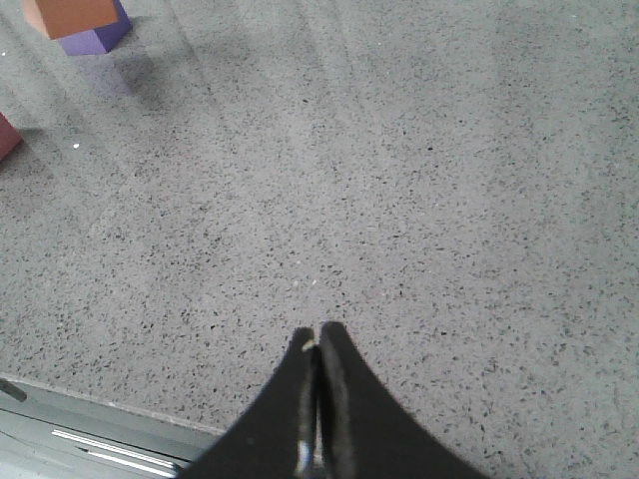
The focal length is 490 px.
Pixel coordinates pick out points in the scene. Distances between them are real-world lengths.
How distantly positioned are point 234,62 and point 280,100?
95mm

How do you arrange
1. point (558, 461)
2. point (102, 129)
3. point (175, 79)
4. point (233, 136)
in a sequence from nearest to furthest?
point (558, 461) → point (233, 136) → point (102, 129) → point (175, 79)

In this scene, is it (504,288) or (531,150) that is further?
(531,150)

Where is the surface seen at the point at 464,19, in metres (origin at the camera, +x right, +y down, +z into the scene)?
(0.135, -0.189, 0.449)

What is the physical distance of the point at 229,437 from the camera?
0.070 meters

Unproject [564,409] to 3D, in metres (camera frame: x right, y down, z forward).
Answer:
(0.110, 0.081, 0.220)

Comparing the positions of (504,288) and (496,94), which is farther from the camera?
(496,94)

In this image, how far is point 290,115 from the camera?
41.1 centimetres

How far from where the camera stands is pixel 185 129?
1.415ft

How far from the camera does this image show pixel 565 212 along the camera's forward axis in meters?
0.288

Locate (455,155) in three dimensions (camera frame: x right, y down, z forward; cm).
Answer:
(9.6, -5.0, 33.8)

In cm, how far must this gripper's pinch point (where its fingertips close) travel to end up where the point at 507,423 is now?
14.4

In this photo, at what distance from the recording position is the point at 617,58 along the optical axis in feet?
1.207

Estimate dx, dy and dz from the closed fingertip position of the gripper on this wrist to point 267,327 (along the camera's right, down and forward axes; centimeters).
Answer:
(-3.1, 2.5, 16.5)

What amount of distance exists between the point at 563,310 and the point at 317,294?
0.427 feet

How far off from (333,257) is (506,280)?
0.326 feet

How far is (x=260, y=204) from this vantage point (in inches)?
13.74

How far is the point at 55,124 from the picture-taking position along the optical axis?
0.486m

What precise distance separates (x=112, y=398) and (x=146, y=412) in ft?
0.079

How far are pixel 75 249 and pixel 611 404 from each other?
0.341 metres

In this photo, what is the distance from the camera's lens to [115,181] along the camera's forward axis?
404mm

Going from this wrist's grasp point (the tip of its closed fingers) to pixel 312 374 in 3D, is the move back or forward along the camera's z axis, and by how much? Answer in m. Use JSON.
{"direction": "back", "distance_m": 0.027}

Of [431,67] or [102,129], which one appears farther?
[102,129]

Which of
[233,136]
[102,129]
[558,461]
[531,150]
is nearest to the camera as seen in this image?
[558,461]

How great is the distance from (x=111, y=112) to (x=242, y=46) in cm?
14.6

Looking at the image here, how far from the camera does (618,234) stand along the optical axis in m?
0.271

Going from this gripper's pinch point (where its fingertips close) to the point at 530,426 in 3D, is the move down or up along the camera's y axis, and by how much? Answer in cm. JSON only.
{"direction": "down", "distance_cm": 5.6}
